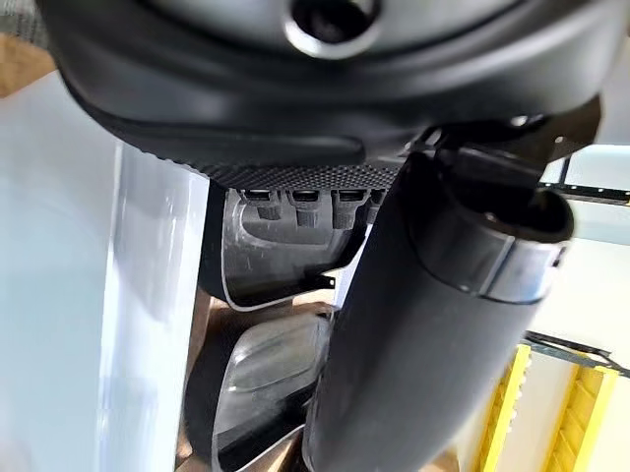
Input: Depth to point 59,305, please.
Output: 16.5cm
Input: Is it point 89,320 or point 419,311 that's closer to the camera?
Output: Point 419,311
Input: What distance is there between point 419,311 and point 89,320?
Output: 17.3cm
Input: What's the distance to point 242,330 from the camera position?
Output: 28.4cm
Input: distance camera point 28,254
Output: 17.3cm
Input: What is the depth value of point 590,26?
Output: 3.8cm
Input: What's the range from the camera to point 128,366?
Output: 14.7cm
